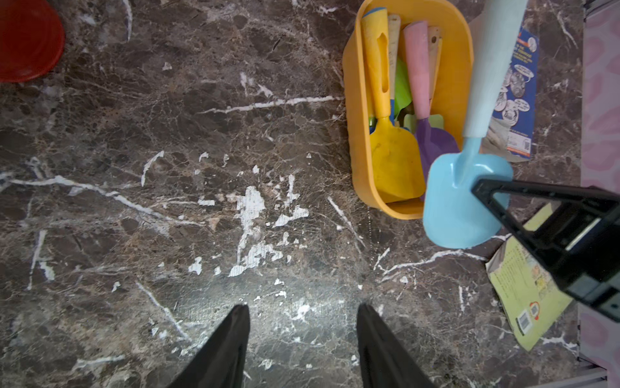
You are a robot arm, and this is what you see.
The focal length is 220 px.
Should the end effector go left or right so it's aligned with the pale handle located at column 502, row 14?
right
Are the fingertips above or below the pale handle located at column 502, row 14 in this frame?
below
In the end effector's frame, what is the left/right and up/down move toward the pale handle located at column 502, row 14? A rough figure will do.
right by 15 cm and up by 13 cm
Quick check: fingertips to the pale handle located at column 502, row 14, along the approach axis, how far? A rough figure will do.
14 cm
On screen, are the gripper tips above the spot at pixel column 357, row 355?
yes
